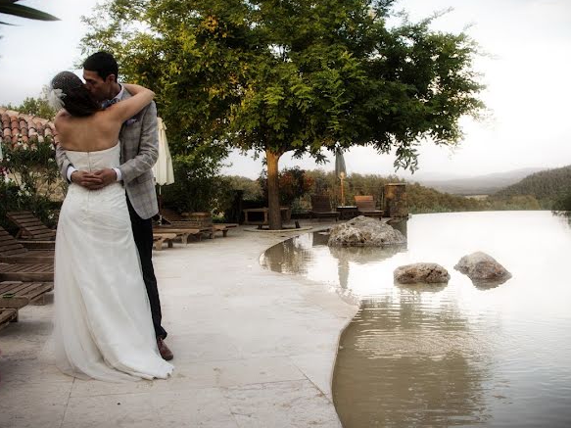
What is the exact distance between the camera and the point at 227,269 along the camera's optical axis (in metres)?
8.89

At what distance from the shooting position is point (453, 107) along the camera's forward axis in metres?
17.6

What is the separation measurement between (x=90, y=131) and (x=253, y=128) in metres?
12.4

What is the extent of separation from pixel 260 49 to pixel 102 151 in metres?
13.2

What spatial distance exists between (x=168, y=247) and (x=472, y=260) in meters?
6.67

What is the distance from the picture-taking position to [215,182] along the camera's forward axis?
19535mm

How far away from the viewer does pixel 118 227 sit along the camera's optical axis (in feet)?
12.4

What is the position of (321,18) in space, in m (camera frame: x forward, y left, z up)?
(15.86, -1.03, 5.56)

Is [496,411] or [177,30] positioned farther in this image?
[177,30]

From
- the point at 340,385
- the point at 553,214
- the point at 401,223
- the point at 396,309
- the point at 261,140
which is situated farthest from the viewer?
the point at 553,214

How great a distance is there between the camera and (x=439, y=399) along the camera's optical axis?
3584mm

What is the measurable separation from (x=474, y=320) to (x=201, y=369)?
3063mm

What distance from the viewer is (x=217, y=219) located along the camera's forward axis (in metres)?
21.2

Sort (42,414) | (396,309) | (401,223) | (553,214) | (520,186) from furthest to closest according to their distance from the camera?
(520,186) → (553,214) → (401,223) → (396,309) → (42,414)

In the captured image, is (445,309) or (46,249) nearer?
(445,309)

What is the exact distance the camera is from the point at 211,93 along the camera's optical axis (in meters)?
15.4

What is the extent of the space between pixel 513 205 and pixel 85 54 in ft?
75.8

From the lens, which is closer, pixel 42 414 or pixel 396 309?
pixel 42 414

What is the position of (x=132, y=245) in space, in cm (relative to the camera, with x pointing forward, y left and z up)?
(385, 104, -21)

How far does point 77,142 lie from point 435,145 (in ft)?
53.9

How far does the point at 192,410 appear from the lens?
3155 mm

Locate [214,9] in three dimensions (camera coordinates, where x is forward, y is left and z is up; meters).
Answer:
(15.13, 1.93, 5.53)

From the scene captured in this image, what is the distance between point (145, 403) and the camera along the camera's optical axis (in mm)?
3274
